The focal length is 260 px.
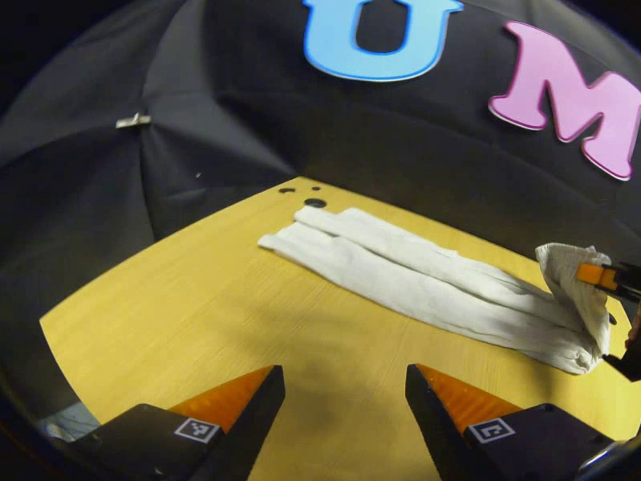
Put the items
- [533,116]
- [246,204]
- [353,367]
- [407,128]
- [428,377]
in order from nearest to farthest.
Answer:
[428,377]
[353,367]
[533,116]
[407,128]
[246,204]

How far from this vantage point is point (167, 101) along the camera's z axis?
1.836 ft

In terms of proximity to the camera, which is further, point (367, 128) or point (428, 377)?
point (367, 128)

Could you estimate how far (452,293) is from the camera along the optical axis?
355 mm

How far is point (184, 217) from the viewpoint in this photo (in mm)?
728

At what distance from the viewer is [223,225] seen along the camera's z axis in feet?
1.58

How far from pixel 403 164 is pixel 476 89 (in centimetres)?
26.2

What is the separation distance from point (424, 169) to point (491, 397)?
21.31 inches

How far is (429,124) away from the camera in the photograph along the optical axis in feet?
1.45

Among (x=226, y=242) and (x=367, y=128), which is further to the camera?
(x=367, y=128)

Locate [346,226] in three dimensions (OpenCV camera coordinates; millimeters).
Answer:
(50, -32, 501)

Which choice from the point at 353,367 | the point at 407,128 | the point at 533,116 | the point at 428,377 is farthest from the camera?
the point at 407,128

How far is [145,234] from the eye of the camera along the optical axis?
2.234 ft

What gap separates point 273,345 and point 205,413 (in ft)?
0.63

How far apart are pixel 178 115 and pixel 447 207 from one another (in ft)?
2.65

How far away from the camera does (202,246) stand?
413mm

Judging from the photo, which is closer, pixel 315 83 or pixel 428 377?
pixel 428 377

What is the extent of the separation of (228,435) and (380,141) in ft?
1.95

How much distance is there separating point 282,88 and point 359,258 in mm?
499

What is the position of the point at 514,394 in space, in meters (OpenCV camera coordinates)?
(0.247, 0.225, 0.200)

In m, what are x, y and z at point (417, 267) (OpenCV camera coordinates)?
(0.164, 0.052, 0.410)

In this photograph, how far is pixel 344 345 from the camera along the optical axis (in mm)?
274

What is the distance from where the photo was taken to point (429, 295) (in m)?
0.35
